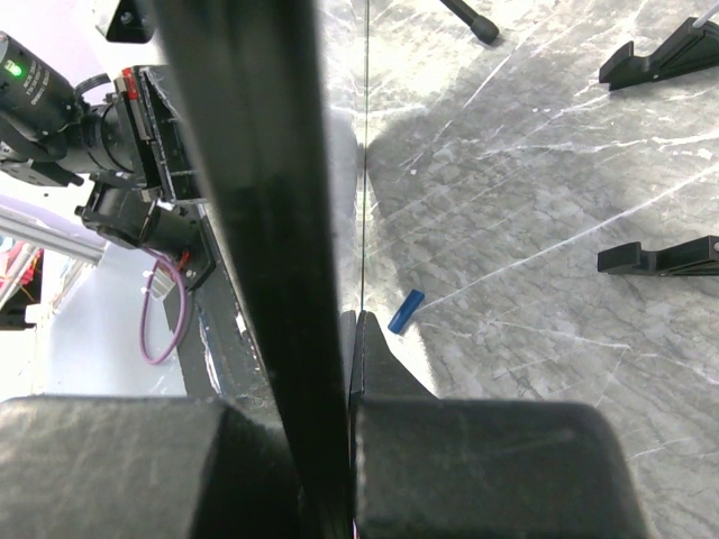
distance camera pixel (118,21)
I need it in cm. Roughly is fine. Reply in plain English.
About 30 cm.

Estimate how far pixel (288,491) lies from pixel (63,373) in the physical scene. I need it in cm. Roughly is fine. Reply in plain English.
I'd say 95 cm.

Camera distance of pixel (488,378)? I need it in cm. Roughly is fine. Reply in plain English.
Approximately 32 cm.

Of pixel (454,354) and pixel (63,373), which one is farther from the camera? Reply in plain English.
Probably pixel (63,373).

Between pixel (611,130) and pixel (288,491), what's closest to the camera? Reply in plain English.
Looks like pixel (288,491).

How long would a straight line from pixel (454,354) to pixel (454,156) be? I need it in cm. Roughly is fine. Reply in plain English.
My estimate is 18 cm.

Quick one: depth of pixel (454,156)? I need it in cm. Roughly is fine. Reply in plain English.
41 cm, roughly.

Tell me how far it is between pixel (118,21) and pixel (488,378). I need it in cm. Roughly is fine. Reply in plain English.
Somewhere around 36 cm.

